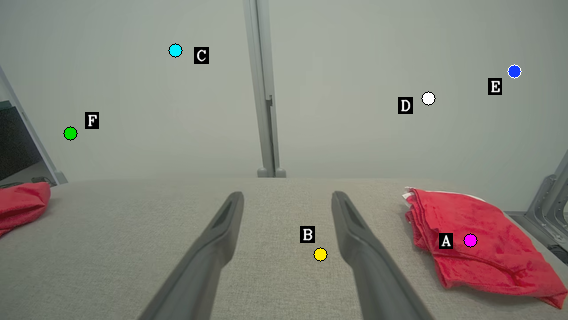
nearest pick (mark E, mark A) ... mark A
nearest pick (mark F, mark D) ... mark D
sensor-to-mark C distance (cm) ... 68.6
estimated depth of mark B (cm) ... 28.9
